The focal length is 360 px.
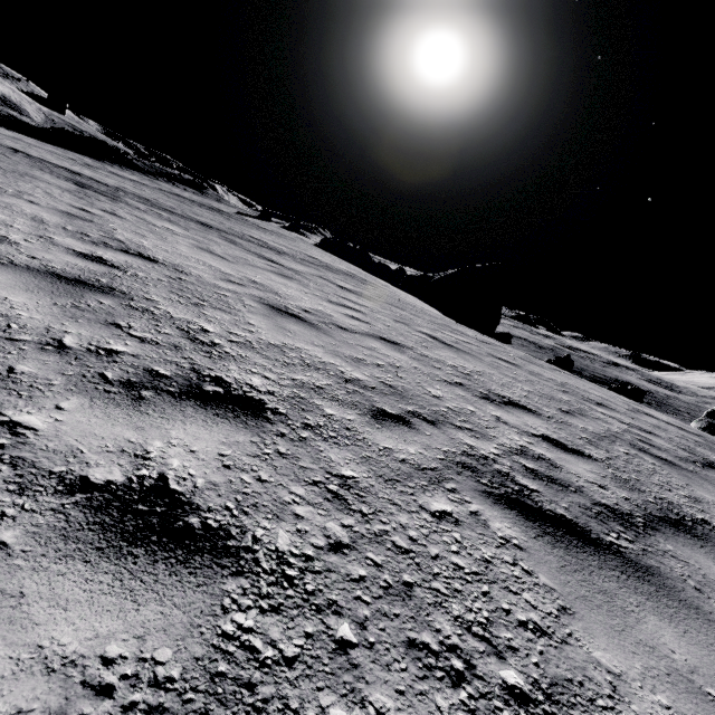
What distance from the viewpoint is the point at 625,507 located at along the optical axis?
306 centimetres

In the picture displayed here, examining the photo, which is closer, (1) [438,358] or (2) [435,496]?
(2) [435,496]

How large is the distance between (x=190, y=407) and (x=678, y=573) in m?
3.31

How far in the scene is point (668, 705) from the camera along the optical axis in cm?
139

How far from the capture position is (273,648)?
1.07m

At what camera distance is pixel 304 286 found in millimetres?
8453

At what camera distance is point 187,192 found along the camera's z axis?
35.4 meters

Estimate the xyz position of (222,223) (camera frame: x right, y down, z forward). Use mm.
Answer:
(-6925, -6868, 18391)

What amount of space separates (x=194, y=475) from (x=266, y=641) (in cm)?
77

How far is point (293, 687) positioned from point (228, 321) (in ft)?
11.1

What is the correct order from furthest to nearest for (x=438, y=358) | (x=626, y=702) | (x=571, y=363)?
(x=571, y=363)
(x=438, y=358)
(x=626, y=702)

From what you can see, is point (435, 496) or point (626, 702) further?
point (435, 496)

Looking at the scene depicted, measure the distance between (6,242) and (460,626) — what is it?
5.01 metres

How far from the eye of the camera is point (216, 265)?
6.84 metres

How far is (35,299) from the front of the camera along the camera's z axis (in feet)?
8.68

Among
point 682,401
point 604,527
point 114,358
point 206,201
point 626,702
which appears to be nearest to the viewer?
point 626,702

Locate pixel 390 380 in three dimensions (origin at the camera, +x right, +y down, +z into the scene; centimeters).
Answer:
(37, 26, 404)

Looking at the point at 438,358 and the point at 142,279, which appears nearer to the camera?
the point at 142,279

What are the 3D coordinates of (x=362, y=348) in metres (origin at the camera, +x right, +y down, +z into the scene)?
(0.07, -0.13, 4.98)

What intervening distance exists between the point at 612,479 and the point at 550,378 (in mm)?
5683

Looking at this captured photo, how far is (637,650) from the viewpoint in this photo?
160 centimetres

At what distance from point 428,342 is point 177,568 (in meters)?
6.56

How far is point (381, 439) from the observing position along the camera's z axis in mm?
2598
